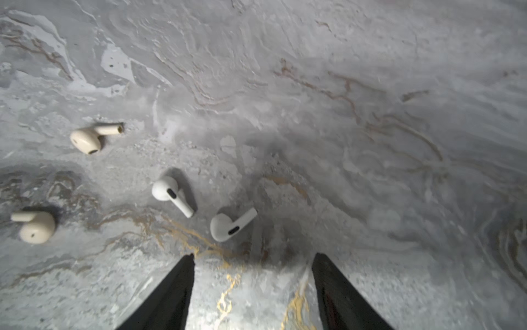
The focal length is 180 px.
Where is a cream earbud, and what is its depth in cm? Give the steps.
Location: (83, 136)
Opposite edges: (95, 126), (99, 150)
Size in the image = sqrt((99 - 95)^2 + (150 - 126)^2) = 24 px
Real size: about 1.8 cm
Depth = focal length * real size / size in the image = 180 * 1.8 / 24 = 13.5 cm
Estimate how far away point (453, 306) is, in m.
0.125
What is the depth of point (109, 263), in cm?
12.8
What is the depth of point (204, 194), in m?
0.134
